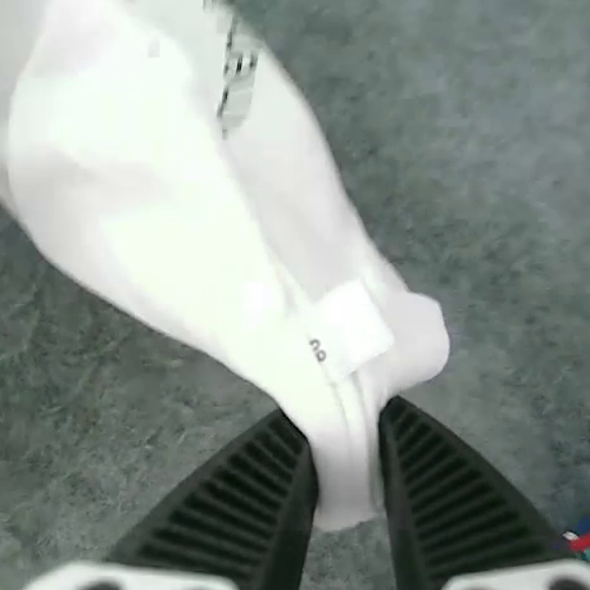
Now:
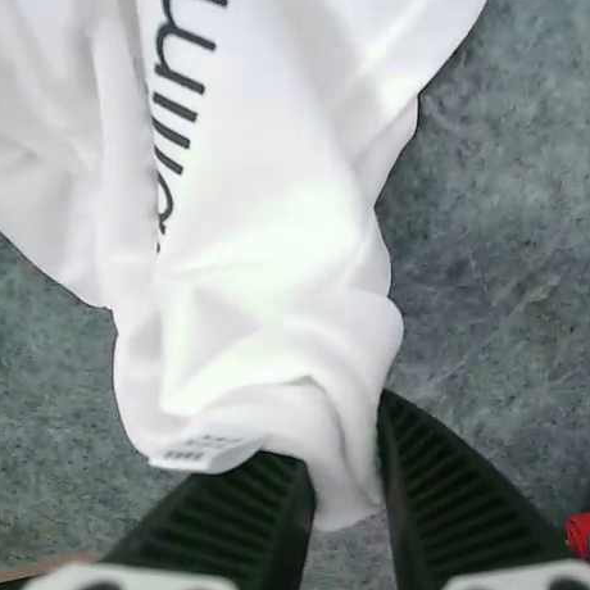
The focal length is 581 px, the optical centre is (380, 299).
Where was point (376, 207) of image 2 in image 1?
hidden
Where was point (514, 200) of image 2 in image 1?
hidden
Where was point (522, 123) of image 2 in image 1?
hidden
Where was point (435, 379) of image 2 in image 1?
hidden
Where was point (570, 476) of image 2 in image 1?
hidden
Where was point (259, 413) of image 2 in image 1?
hidden
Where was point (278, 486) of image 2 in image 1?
on the gripper
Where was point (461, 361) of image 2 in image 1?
hidden
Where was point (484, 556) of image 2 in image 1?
on the gripper
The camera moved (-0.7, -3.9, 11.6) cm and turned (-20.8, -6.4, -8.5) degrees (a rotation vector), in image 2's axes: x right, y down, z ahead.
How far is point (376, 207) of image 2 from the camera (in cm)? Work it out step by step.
In image 1: hidden, so can't triangulate
Depth by eye ~ 18.5 cm
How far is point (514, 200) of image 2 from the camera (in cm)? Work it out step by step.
In image 1: hidden, so can't triangulate
Depth by eye ~ 18.6 cm
